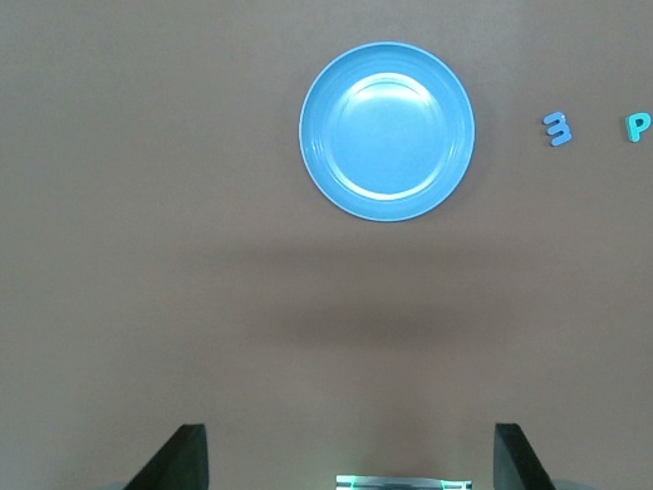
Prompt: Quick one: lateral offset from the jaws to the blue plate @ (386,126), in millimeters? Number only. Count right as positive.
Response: 13

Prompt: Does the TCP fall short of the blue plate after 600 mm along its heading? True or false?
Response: False.

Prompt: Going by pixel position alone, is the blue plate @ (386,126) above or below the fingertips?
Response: Above.

